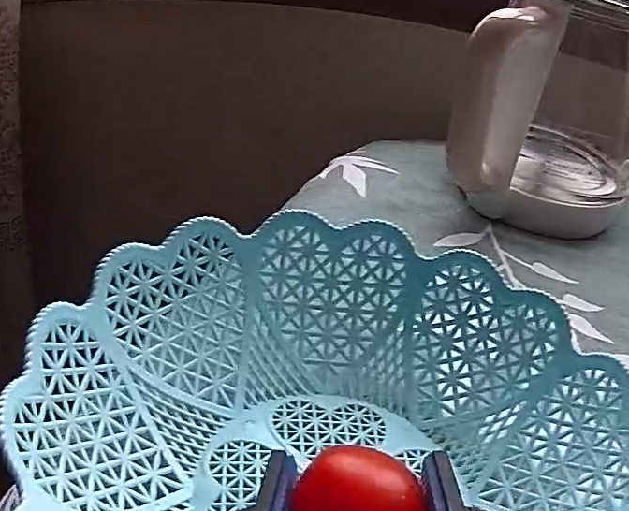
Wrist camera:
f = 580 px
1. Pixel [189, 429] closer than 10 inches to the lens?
yes
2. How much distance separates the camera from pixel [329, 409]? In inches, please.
Somewhere near 9.0 inches.
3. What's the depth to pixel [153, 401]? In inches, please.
Close to 7.8 inches.
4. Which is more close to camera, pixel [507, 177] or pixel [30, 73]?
Pixel [507, 177] is nearer.
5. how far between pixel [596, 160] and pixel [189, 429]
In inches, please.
Estimated: 14.4 inches.
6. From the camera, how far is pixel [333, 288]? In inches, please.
9.8 inches, roughly.
